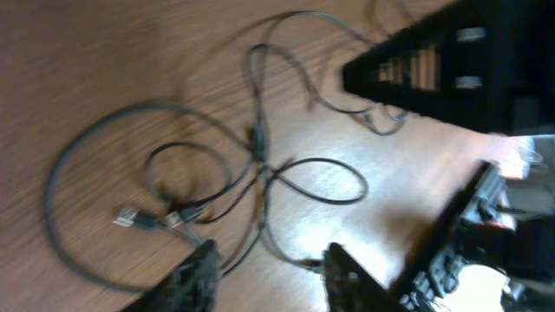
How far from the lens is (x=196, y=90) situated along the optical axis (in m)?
0.263

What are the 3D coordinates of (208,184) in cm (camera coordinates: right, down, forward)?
(-6.6, 2.6, 26.6)

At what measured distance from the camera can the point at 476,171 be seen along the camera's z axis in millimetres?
541

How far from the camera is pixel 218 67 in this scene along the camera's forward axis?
275 millimetres

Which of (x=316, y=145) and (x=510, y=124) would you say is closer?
(x=510, y=124)

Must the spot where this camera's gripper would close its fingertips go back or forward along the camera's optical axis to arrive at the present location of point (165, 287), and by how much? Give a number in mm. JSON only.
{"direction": "back", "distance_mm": 33}

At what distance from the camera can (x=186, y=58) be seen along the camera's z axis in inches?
10.22

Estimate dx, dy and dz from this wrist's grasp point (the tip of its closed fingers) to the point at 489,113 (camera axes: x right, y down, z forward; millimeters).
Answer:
(98, -54, 32)

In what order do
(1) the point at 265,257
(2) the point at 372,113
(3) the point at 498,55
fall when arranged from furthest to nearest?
(2) the point at 372,113, (1) the point at 265,257, (3) the point at 498,55

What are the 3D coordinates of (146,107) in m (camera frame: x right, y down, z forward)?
(-0.112, -0.042, 0.240)

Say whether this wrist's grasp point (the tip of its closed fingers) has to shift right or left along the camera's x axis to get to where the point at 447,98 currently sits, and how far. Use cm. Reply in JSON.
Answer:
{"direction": "right", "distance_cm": 8.5}

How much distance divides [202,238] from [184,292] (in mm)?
211

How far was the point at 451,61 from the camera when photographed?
134 mm

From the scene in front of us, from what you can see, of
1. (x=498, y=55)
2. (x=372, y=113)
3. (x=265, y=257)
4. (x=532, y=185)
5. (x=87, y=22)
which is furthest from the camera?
(x=532, y=185)

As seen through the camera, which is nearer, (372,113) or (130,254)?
(130,254)

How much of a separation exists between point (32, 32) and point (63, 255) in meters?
0.164

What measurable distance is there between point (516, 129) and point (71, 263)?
11.41 inches

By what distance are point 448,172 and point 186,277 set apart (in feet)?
1.731

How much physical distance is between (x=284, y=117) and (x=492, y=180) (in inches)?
17.77

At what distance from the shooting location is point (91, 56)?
22.1 centimetres

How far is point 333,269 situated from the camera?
8.3 centimetres

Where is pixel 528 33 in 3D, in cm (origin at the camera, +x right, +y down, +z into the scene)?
(10.3, -5.1, 11.5)

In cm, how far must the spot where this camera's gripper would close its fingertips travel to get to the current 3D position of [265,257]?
21.3

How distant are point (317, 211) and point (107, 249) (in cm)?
21.4

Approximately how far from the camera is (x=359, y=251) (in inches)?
14.47

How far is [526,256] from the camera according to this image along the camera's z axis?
1.166 ft

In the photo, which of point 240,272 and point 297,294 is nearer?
point 240,272
